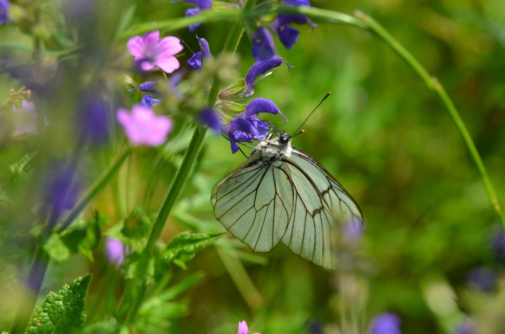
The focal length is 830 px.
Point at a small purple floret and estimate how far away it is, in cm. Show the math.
Location: (263, 44)
Endpoints: (261, 27), (264, 60)
Span in the image = sqrt((264 - 261)^2 + (60 - 27)^2) = 33 px
Real span: about 1.1 cm
Distance = focal length * real span / span in the image = 830 * 1.1 / 33 = 27.7 cm
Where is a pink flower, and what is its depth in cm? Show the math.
Location: (155, 51)
Endpoints: (127, 44), (177, 58)
Span in the image = sqrt((177 - 127)^2 + (58 - 44)^2) = 52 px
Real span: about 1.6 cm
Distance = focal length * real span / span in the image = 830 * 1.6 / 52 = 25.5 cm
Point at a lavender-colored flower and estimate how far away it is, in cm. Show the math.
Location: (144, 125)
Endpoints: (117, 114), (167, 134)
Span in the image = sqrt((167 - 117)^2 + (134 - 114)^2) = 54 px
Real span: about 1.5 cm
Distance = focal length * real span / span in the image = 830 * 1.5 / 54 = 23.1 cm
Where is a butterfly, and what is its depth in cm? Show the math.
Location: (285, 202)
Endpoints: (225, 177), (359, 229)
Span in the image = sqrt((359 - 225)^2 + (229 - 177)^2) = 144 px
Real span: about 5.4 cm
Distance = focal length * real span / span in the image = 830 * 5.4 / 144 = 31.1 cm
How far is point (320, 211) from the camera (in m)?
0.31
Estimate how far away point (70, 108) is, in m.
0.20
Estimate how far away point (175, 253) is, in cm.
25.4
